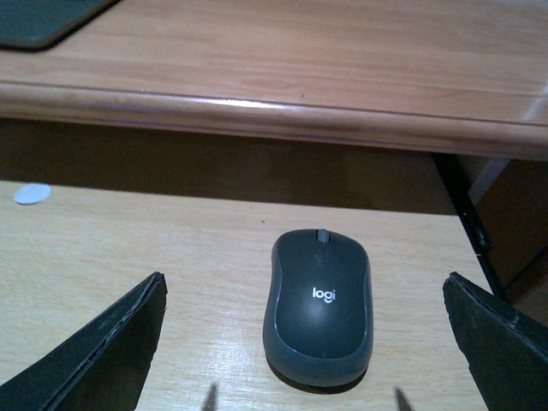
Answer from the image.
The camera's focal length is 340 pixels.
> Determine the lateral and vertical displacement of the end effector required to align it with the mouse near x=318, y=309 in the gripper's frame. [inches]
1 inch right and 2 inches down
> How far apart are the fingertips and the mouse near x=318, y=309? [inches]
3 inches
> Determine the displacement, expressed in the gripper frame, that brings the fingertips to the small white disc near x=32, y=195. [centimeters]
19 centimeters left, 5 centimeters down and 14 centimeters forward
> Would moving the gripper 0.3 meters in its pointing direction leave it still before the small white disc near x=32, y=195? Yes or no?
no
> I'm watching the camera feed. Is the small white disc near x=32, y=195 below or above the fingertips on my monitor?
above
